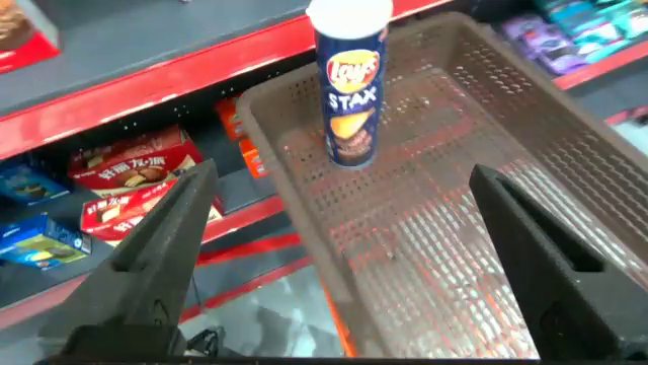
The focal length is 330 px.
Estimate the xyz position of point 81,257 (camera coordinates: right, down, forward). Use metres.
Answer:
(-0.471, 0.148, 0.657)

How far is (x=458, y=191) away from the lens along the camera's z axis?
443mm

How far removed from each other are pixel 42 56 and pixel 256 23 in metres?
0.255

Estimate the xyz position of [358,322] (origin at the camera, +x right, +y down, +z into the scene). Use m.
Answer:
(0.036, 0.134, 0.319)

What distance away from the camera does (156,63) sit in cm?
38.9

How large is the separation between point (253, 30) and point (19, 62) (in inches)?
10.87

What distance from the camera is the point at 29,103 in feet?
1.197

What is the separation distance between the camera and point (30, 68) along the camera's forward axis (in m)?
0.394

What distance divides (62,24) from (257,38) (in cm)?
25.4

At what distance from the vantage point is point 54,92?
1.209ft

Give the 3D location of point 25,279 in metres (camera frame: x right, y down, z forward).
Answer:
(-0.576, 0.190, 0.654)

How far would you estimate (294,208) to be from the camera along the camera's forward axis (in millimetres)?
354

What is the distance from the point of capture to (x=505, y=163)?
0.455m

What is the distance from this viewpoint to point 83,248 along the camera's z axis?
649mm

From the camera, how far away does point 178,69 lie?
0.383 m

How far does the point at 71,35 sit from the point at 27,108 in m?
0.113
